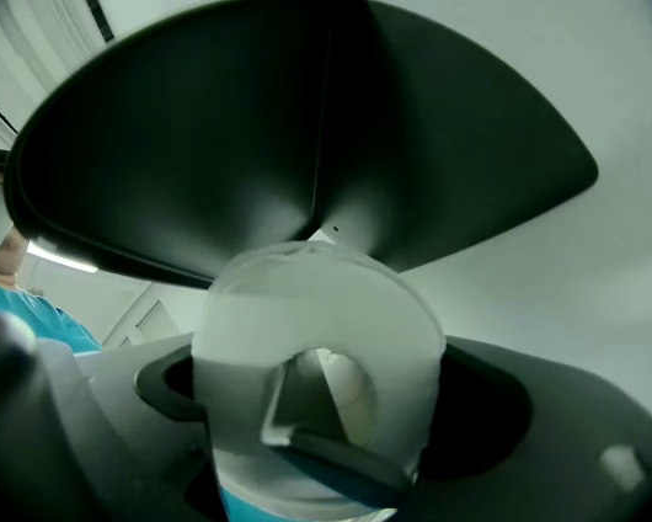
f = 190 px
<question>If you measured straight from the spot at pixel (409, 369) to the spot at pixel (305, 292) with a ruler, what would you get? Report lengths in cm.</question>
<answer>6.2</answer>
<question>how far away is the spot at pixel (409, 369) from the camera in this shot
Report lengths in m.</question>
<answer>0.079</answer>
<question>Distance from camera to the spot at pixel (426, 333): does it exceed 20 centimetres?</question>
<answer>no</answer>
